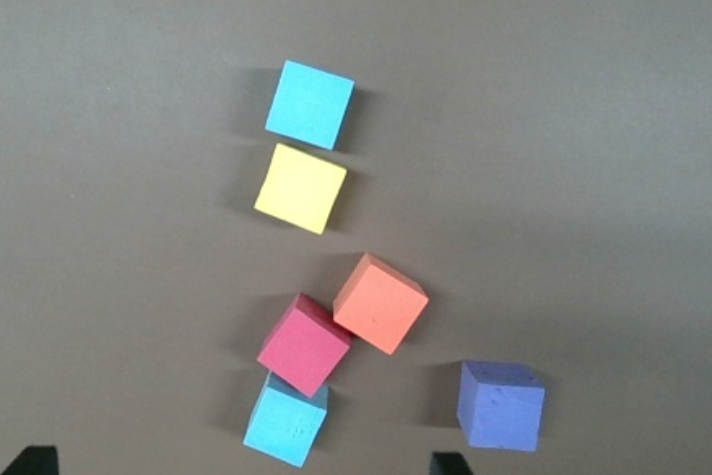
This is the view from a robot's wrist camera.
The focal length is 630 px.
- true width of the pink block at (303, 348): 2.6 inches
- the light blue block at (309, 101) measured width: 2.3 inches
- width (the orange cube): 2.6 inches
